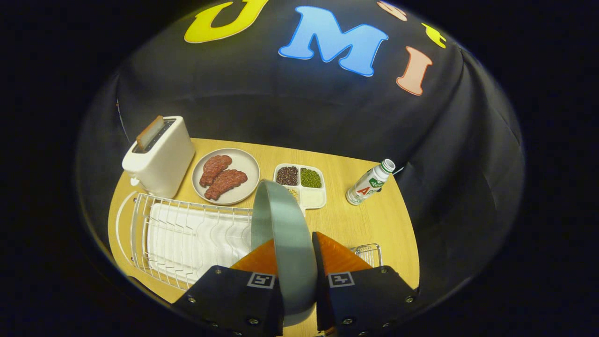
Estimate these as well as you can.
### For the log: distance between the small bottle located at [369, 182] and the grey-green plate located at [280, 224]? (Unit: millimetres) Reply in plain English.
Taking depth into account, the small bottle located at [369, 182] and the grey-green plate located at [280, 224] are 336 mm apart.

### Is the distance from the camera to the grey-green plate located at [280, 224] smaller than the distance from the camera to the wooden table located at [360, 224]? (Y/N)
Y

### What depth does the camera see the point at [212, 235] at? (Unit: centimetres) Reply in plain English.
The camera is separated from the point at [212, 235] by 28.4 cm.

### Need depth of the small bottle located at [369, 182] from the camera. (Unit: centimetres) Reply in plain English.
The camera is separated from the small bottle located at [369, 182] by 37.4 cm.

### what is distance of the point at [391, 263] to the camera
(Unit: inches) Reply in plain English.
The point at [391, 263] has a depth from the camera of 13.6 in.

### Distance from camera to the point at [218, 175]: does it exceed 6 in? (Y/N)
Y

